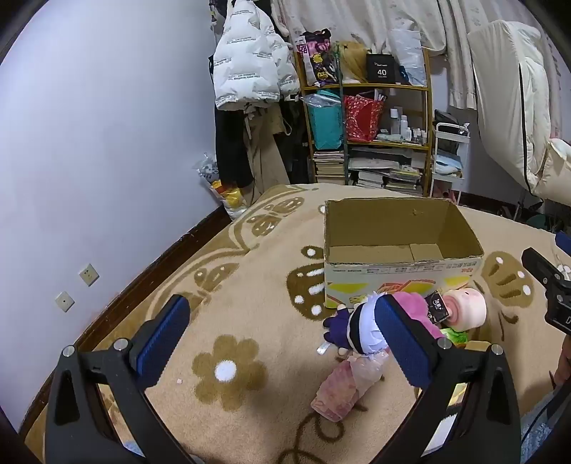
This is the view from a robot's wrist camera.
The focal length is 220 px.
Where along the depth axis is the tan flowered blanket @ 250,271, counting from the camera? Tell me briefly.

41.8 cm from the camera.

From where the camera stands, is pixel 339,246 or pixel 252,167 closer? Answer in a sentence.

Pixel 339,246 sits closer.

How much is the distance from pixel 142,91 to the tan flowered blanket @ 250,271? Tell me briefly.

Around 110.6 cm, point to point.

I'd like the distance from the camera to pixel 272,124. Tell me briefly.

Depth: 113.2 cm.

